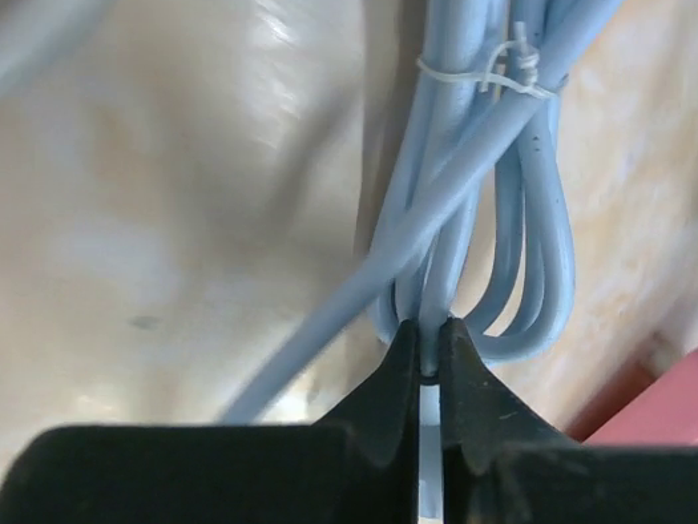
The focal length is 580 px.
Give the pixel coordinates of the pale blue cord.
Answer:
(487, 137)

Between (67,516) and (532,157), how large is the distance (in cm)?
11.2

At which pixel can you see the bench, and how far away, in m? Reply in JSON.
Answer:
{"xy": [128, 271], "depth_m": 0.119}

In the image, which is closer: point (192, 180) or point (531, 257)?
point (192, 180)

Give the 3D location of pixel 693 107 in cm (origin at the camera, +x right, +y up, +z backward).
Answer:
(11.8, 5.3, -18.1)

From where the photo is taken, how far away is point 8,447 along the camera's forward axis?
12.8 cm

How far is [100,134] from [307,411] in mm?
96

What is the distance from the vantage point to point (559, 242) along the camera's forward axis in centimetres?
12.8

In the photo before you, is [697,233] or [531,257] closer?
[531,257]

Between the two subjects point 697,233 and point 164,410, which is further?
point 697,233

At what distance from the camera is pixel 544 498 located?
34mm

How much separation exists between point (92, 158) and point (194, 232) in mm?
24

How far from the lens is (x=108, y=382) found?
0.131m

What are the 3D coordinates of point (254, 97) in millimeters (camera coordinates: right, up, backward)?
(-17, 31, -111)

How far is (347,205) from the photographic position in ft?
0.443

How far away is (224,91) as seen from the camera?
10.8cm

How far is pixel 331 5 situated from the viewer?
10.8cm

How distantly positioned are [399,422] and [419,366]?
0.090 ft

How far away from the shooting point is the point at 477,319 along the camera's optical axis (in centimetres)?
15.1
